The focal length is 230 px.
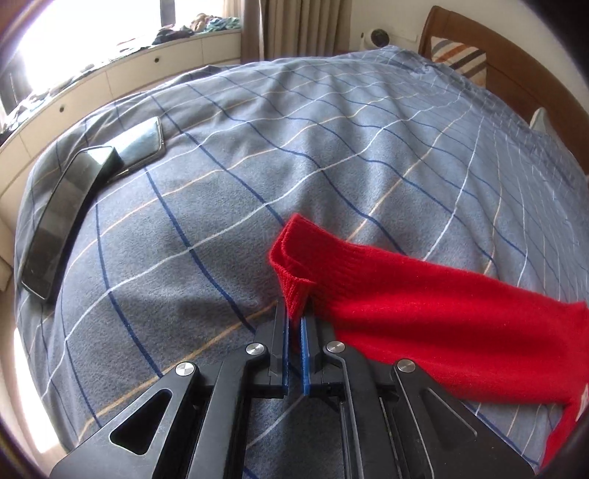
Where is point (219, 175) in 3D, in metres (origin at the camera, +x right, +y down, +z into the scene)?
(-0.051, -0.044, 0.146)

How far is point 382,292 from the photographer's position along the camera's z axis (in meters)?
0.110

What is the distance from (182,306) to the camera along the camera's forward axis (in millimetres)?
92

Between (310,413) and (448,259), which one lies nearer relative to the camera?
(310,413)

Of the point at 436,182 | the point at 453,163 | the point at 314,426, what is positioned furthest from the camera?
the point at 453,163

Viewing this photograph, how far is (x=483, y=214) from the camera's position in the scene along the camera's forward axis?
14.9 centimetres

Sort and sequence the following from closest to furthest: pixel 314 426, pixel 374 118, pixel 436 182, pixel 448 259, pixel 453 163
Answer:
1. pixel 314 426
2. pixel 448 259
3. pixel 436 182
4. pixel 453 163
5. pixel 374 118

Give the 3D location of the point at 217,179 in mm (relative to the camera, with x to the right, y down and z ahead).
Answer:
(-52, -41, 144)

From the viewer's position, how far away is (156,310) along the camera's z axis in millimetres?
89

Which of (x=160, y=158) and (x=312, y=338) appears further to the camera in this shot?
(x=160, y=158)

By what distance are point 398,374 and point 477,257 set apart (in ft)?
0.392

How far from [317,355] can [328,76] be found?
1.233 ft

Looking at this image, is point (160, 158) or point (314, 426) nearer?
point (314, 426)

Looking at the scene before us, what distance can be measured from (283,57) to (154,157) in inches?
63.69

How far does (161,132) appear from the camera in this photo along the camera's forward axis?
0.179m

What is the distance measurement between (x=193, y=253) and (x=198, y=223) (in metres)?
0.020

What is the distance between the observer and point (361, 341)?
0.098 meters

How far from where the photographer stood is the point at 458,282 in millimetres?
106

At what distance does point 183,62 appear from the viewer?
923mm

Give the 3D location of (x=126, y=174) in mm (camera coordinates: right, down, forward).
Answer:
(-145, -57, 151)

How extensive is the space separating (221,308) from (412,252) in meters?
0.114

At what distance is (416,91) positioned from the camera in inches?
14.12

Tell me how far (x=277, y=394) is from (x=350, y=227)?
99 millimetres
